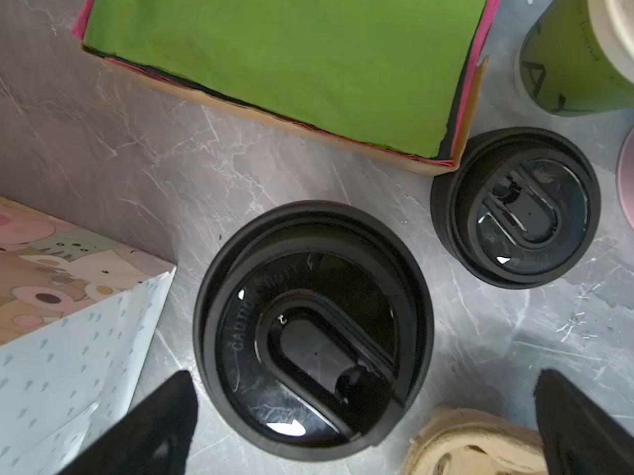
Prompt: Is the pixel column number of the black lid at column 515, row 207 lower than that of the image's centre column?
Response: no

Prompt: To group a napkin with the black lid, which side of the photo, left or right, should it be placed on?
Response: right

